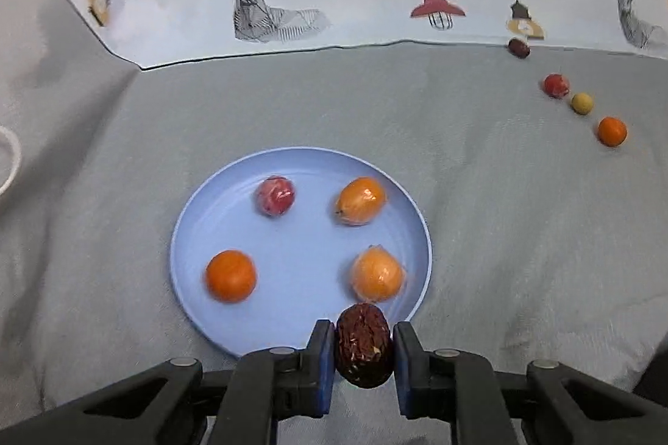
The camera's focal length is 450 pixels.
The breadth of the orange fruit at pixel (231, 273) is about thirty-eight millimetres.
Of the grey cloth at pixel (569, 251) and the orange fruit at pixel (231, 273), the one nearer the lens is the orange fruit.
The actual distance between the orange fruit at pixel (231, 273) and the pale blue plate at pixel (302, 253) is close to sixty-seven millimetres.
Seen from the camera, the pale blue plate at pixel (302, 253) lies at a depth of three hundred sixty-four millimetres.
